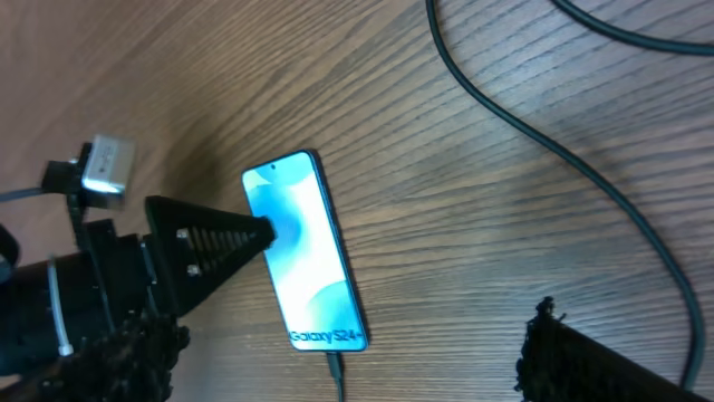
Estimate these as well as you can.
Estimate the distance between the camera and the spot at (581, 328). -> I'd say 0.210 m.
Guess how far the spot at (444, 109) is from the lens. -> About 0.222 m.
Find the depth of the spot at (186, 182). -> Close to 0.340 m.
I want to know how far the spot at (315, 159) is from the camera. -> The spot at (315, 159) sits about 0.269 m away.
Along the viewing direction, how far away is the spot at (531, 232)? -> Somewhere near 0.213 m.
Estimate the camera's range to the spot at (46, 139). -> About 0.443 m.
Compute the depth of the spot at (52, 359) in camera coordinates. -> 0.195 m from the camera.
